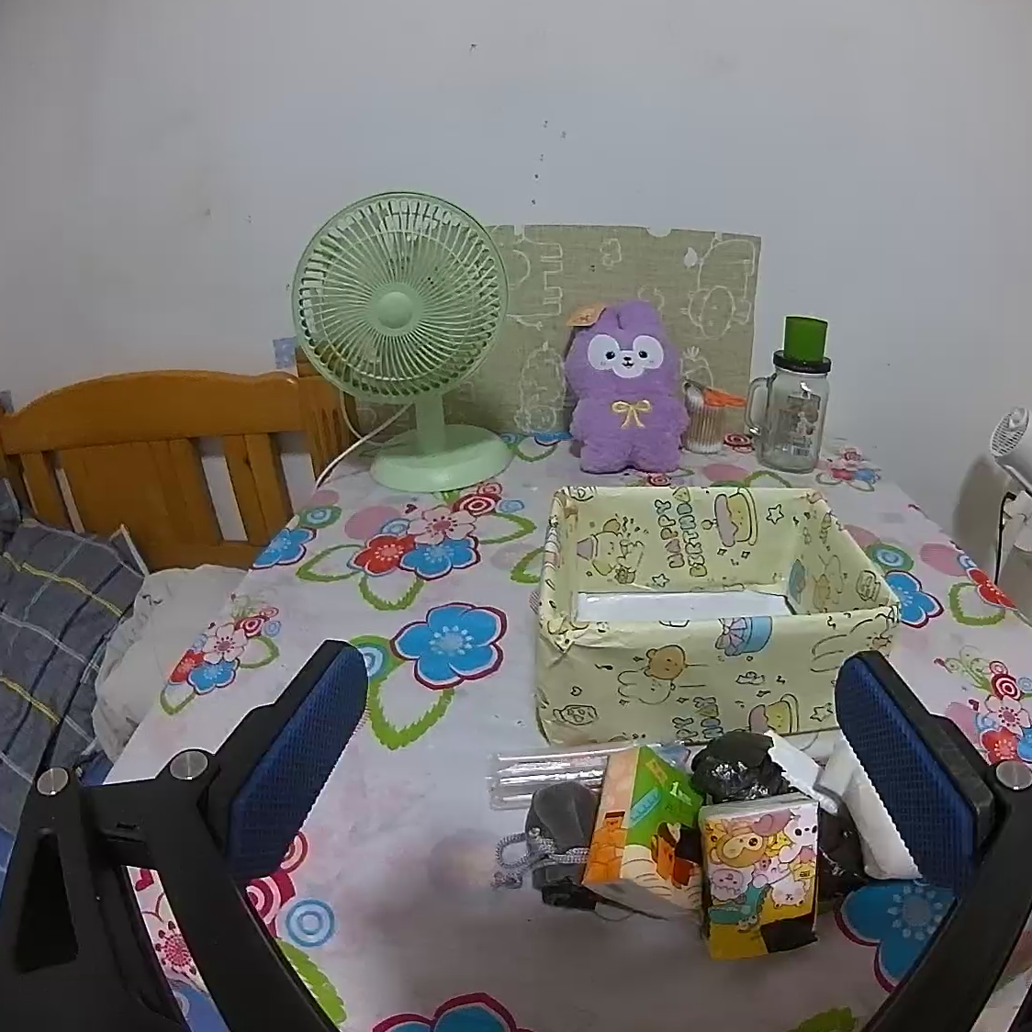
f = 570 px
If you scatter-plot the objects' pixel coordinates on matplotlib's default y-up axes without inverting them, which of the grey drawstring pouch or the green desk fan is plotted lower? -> The green desk fan
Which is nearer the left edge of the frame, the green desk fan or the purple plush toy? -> The green desk fan
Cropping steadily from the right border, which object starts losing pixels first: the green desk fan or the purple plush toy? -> The purple plush toy
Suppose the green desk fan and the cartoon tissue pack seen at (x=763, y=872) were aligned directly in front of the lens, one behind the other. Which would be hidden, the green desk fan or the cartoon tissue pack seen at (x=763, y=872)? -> The green desk fan
